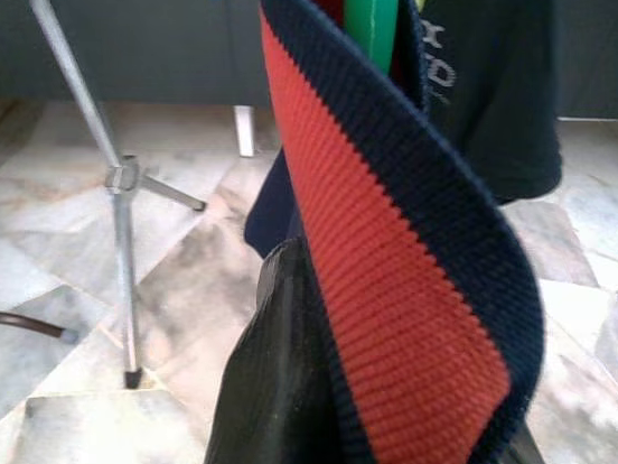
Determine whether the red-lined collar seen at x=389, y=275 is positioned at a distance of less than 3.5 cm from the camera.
No
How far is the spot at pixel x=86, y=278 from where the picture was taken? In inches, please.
About 36.2 in
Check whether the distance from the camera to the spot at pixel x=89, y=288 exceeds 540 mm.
Yes
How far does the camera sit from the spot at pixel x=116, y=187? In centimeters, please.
About 69.2 cm
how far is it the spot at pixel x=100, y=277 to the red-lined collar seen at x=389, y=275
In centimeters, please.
About 97.2 cm
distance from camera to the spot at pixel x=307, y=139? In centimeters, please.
About 6.1 cm
